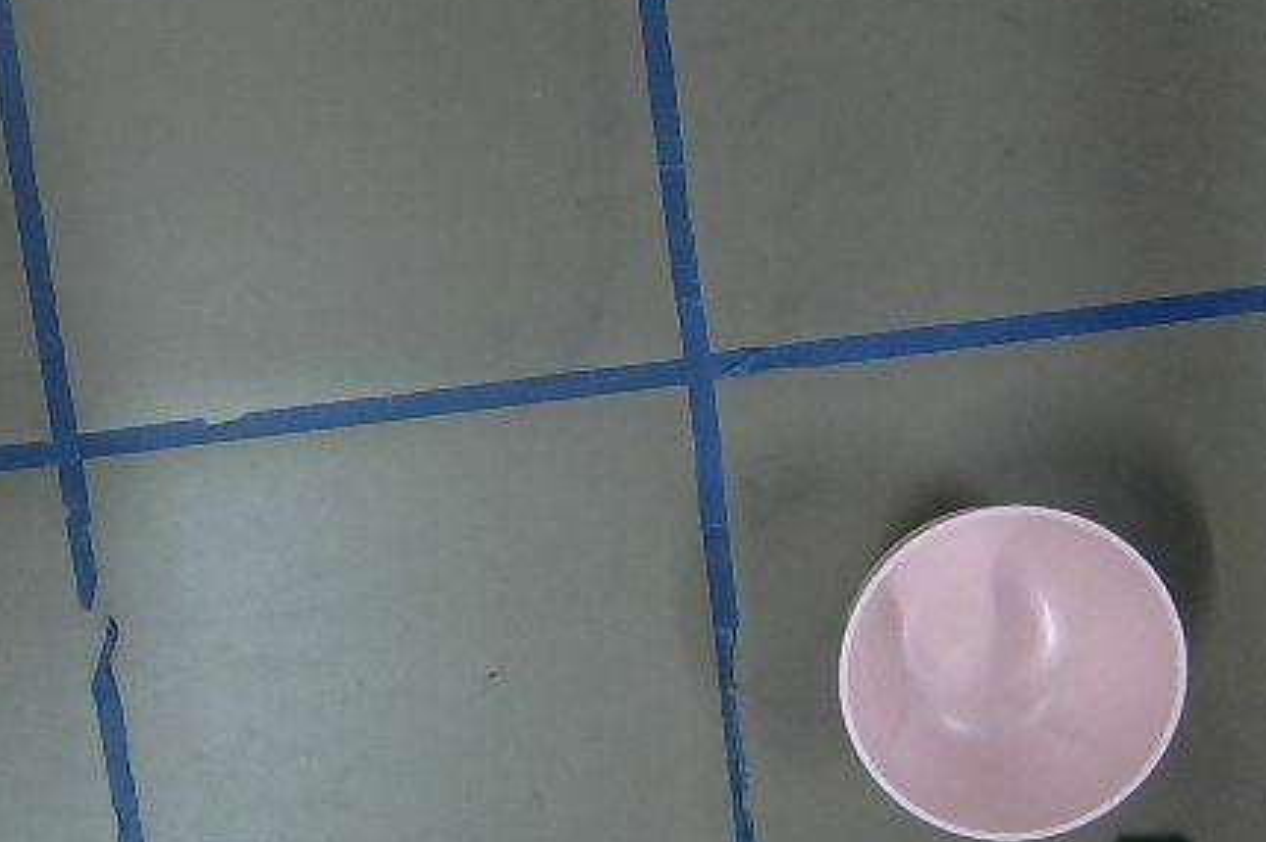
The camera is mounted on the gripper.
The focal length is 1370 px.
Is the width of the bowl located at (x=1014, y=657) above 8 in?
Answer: No.
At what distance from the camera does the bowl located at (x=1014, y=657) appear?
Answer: 20.7 in.
